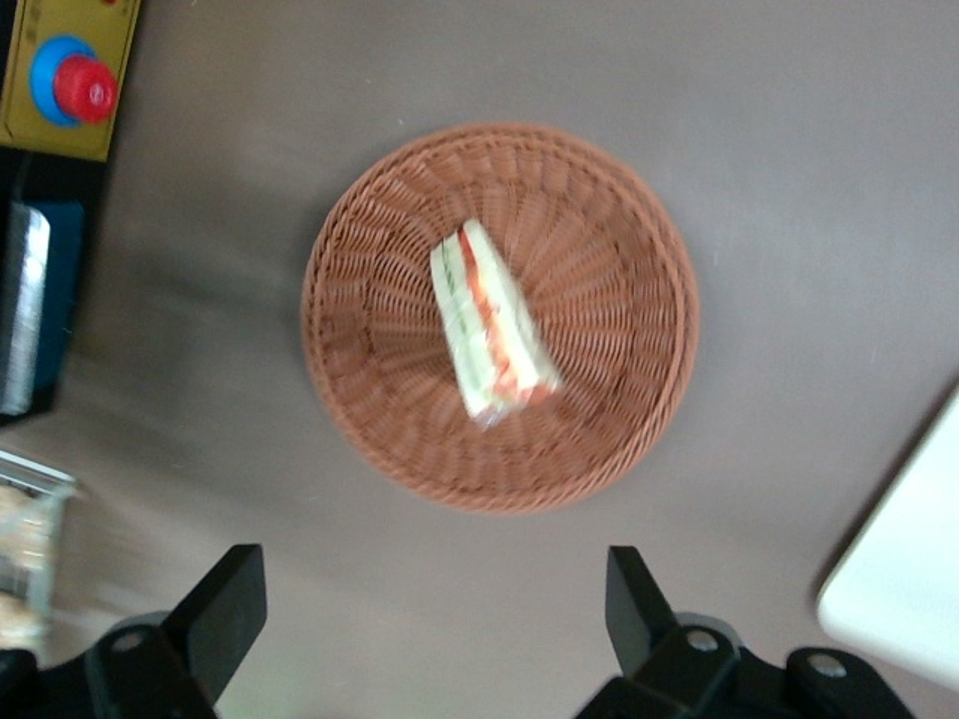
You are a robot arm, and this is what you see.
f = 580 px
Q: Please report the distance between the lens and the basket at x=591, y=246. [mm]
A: 445 millimeters
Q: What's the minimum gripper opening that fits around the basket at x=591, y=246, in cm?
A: 29.2 centimeters
